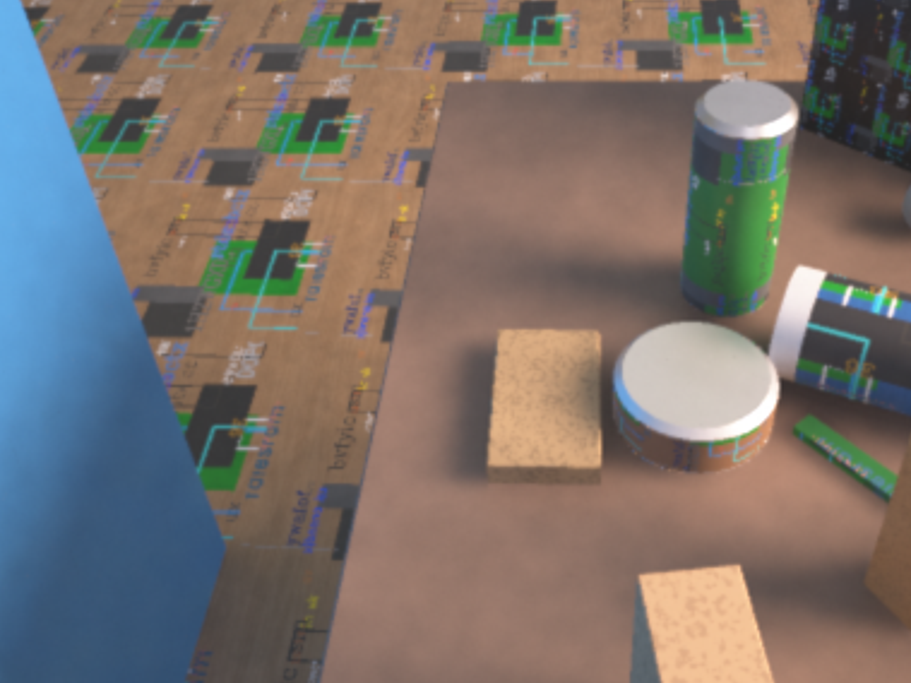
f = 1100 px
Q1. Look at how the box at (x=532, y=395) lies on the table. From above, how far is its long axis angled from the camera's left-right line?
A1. 85 degrees

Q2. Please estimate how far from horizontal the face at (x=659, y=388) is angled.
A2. 0 degrees

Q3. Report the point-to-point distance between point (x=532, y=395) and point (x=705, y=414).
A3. 10 cm

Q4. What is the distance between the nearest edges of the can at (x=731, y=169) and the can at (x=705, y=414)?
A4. 4 cm

